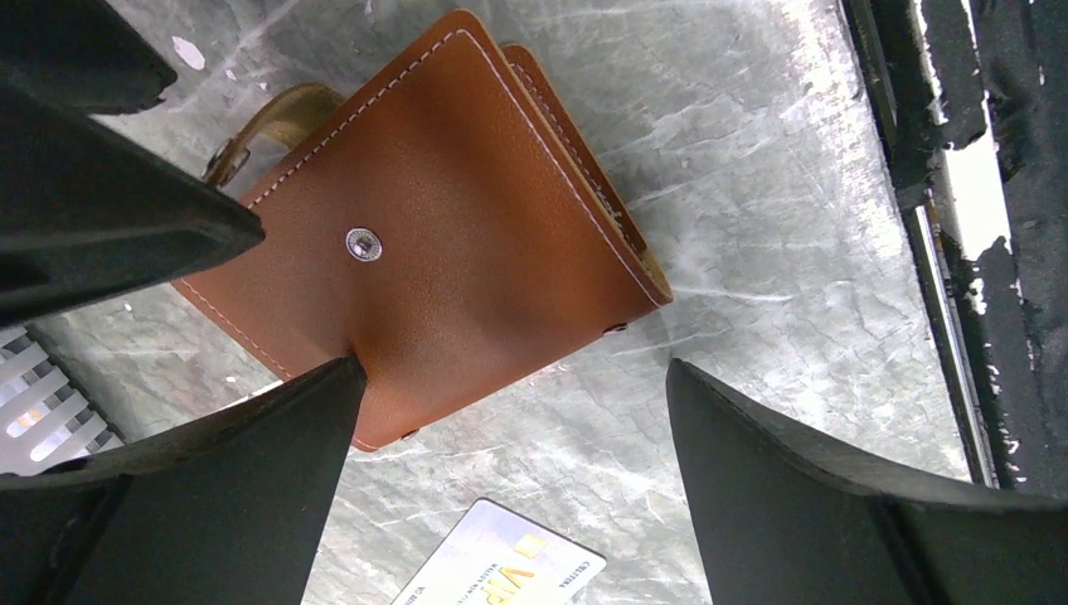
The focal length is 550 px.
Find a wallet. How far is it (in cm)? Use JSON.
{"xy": [454, 261], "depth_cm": 12.8}
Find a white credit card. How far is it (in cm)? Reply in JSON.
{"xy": [501, 561], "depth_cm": 20.2}
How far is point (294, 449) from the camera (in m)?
0.110
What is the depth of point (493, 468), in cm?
18.1
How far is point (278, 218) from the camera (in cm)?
12.8
